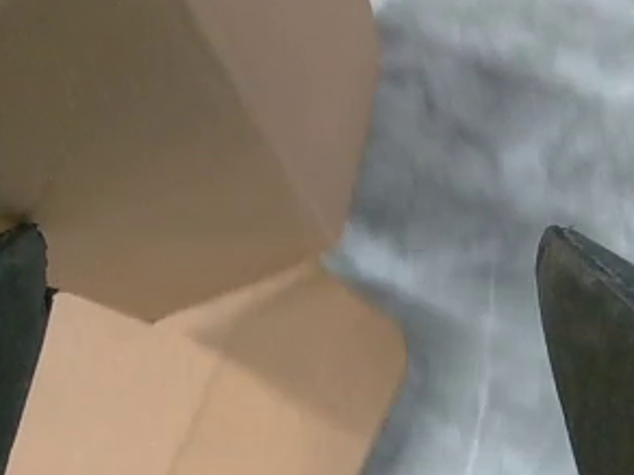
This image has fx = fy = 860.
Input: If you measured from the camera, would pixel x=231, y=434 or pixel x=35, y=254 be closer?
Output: pixel x=35, y=254
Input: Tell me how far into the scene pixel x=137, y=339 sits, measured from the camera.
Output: It's 10.9 inches away.
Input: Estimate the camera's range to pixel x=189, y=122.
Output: Maybe 5.2 inches.
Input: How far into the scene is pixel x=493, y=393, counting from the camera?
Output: That's 10.1 inches.
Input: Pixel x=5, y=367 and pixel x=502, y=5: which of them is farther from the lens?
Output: The more distant is pixel x=502, y=5.
